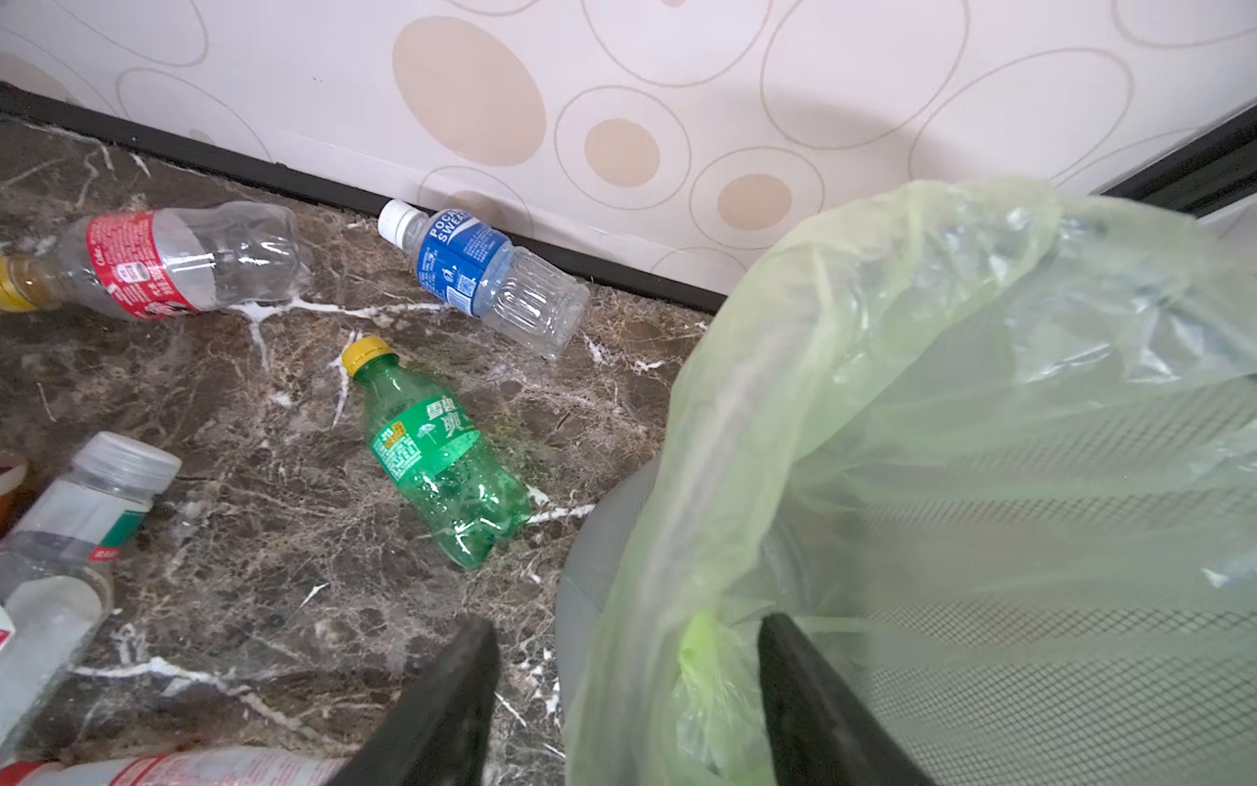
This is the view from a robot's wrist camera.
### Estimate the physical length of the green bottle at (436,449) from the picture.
15.8 centimetres

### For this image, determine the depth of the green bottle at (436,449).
27.4 centimetres

